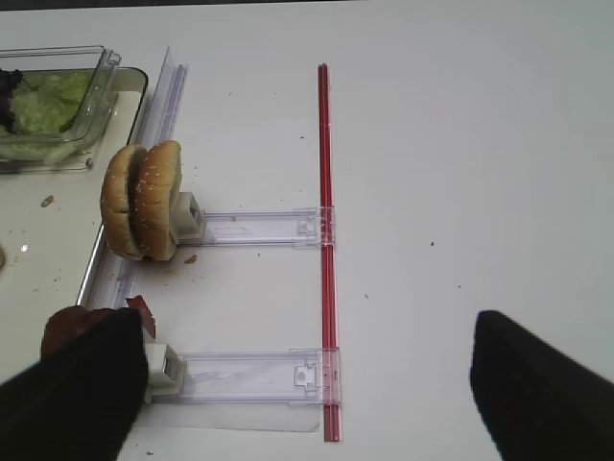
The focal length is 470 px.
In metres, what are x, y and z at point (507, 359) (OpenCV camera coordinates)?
(0.042, 0.031, 0.100)

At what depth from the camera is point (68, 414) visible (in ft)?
0.280

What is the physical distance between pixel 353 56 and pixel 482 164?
0.208 m

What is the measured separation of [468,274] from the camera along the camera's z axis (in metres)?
0.376

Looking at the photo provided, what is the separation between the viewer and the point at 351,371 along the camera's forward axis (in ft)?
1.092

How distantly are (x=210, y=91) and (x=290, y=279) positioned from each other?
0.837 ft

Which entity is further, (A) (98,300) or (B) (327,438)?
(A) (98,300)

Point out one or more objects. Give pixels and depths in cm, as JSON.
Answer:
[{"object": "white table", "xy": [461, 144], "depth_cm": 46.1}]

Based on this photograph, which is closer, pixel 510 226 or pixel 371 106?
pixel 510 226

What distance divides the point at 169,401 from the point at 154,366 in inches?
1.78

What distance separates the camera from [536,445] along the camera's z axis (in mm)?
90

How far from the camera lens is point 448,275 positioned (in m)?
0.376

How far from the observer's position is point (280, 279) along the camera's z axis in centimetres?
37.8

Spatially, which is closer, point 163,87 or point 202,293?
point 202,293

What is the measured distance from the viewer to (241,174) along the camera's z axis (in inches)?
17.59

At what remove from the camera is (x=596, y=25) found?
570 mm

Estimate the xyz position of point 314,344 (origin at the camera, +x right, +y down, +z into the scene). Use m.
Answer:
(0.003, 0.094, 0.345)

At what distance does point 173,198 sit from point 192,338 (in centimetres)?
10.5
